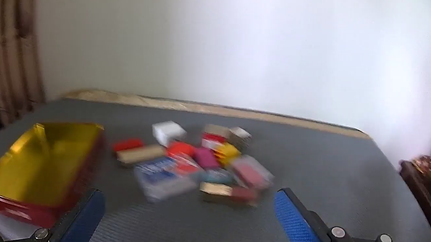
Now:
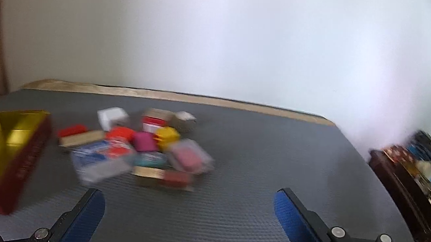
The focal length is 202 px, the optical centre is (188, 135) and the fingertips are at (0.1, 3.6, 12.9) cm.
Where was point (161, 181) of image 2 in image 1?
[228, 198]
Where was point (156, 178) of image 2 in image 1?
[224, 195]
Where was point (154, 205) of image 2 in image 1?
[223, 220]
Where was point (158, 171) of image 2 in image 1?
[225, 188]
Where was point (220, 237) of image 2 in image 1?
out of view
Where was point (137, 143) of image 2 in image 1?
[200, 160]
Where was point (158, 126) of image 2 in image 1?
[217, 142]
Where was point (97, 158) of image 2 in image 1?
[165, 175]
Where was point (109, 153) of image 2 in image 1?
[177, 170]
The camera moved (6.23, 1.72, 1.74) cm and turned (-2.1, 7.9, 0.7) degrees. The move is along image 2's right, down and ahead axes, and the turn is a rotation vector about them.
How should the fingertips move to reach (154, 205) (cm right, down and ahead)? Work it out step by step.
Match in image 1: (223, 220)
Lens distortion: too large to triangulate
Estimated depth: about 26.7 cm
Right of the camera: about -4.8 cm
Down from the camera: about 9.8 cm
From the fingertips = (right, down, depth) - fingertips = (-4.8, 9.8, 26.7) - (0.1, 3.6, 12.9) = (-4.9, 6.2, 13.8) cm
Between the fingers? no
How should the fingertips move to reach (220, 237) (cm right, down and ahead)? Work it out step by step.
Match in image 1: out of view, so can't triangulate
Estimated depth: about 23.2 cm
Right of the camera: about 4.1 cm
Down from the camera: about 13.1 cm
From the fingertips = (right, down, depth) - fingertips = (4.1, 13.1, 23.2) - (0.1, 3.6, 12.9) = (4.0, 9.5, 10.3) cm
Between the fingers? no
